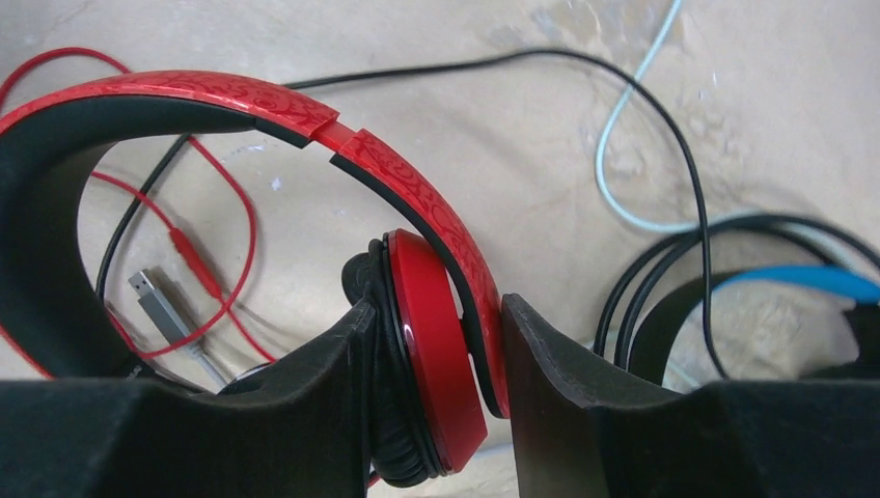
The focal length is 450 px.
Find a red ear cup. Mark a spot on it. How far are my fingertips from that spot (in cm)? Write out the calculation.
Where the fingertips would meet: pixel (443, 302), depth ≈ 15.0 cm
Red ear cup: pixel (432, 332), depth ≈ 12.8 cm
Ahead = object depth − fingertip depth = 12.8 − 15.0 = -2.2 cm
Right of the fingertips ≈ -0.3 cm
Down from the fingertips ≈ 0.6 cm
Total distance = √(ahead² + right² + down²) = √((-2.2)² + (-0.3)² + 0.6²) = 2.3 cm
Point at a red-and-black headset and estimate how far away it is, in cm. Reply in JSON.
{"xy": [59, 132], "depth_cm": 12.5}
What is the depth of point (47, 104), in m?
0.118
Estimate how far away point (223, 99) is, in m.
0.119
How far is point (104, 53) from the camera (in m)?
0.228
